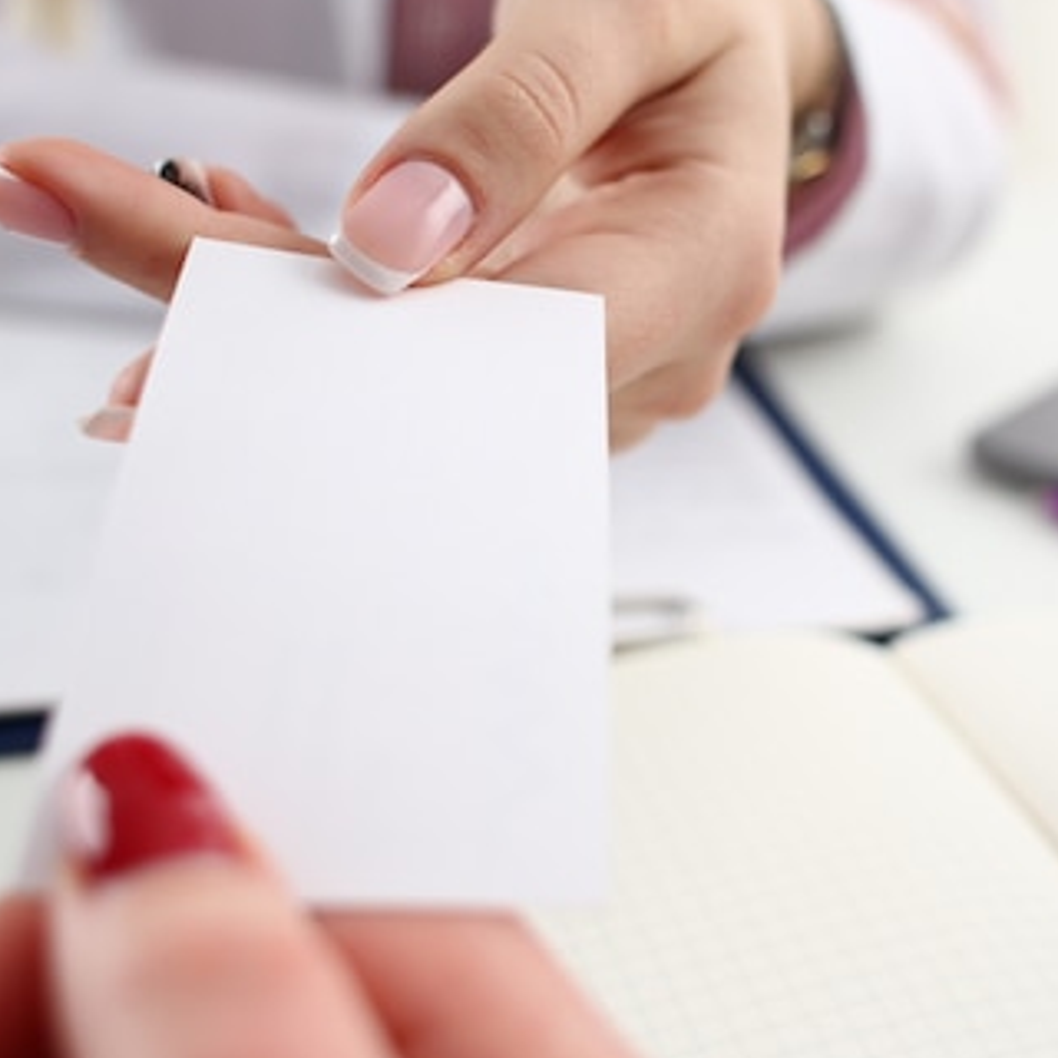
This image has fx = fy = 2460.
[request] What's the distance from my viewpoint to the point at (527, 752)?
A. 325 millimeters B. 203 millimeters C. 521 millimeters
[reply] A.
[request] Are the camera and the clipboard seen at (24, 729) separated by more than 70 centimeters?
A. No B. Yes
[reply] A.
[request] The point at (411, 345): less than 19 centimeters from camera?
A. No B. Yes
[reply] A.
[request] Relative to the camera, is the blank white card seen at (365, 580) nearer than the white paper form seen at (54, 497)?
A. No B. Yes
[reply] B.
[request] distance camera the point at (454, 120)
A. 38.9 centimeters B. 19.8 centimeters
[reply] A.
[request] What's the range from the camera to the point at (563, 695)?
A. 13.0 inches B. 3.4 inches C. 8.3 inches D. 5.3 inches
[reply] A.
